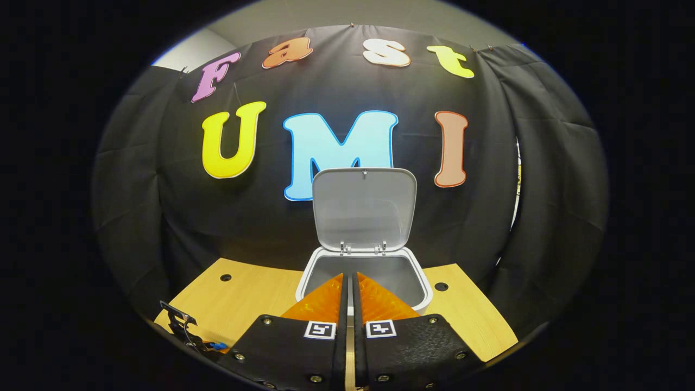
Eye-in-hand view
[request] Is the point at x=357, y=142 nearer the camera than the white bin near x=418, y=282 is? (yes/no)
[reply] No
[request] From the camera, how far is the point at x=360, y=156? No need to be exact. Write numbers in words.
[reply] Forty-seven centimetres
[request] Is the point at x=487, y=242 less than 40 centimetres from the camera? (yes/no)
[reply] No
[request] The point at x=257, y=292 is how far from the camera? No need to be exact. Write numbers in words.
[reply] Forty-eight centimetres
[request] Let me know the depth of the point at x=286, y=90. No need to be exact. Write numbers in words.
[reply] Forty-four centimetres
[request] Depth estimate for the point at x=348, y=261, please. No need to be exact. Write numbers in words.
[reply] Thirty-six centimetres
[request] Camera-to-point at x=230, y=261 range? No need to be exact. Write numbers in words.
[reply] Sixty-four centimetres
